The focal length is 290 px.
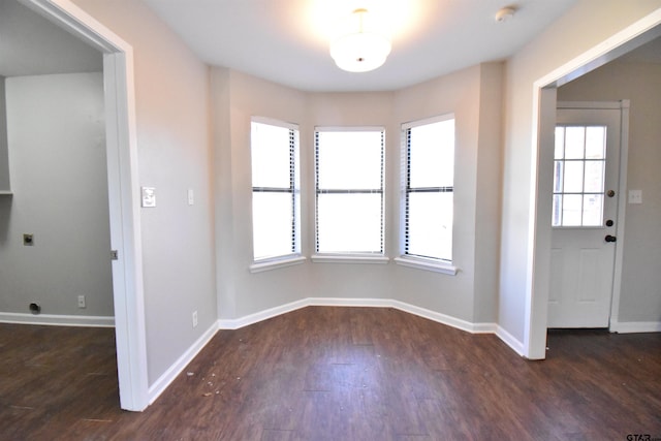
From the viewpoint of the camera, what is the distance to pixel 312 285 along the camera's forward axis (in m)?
3.47

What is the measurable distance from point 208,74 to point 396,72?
1773 millimetres

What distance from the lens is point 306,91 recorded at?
10.7 ft

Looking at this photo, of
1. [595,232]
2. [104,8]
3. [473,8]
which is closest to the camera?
[104,8]

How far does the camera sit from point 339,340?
8.66 feet

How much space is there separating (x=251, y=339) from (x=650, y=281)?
3798 millimetres

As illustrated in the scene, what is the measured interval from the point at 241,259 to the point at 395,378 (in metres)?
1.73

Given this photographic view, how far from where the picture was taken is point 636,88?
2617mm

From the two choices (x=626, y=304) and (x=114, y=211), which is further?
(x=626, y=304)

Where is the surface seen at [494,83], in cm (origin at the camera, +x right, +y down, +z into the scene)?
(150, -126, 263)

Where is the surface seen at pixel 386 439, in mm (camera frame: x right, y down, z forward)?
(304, 1181, 1551)

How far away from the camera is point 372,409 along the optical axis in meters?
1.78

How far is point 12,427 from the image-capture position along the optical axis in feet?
5.40

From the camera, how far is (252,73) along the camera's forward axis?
9.22 ft

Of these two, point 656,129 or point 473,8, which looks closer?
point 473,8

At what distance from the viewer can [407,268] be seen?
3.28 meters

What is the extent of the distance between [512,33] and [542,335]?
2334 mm

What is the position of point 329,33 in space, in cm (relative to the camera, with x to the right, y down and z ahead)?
(0, -138, 212)

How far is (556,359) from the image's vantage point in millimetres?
2305

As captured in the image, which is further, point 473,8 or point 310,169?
point 310,169

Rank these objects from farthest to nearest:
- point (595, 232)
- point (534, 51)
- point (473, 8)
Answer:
point (595, 232), point (534, 51), point (473, 8)

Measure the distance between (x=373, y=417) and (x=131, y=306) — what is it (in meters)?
1.58

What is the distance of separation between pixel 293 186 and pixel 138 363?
6.93ft
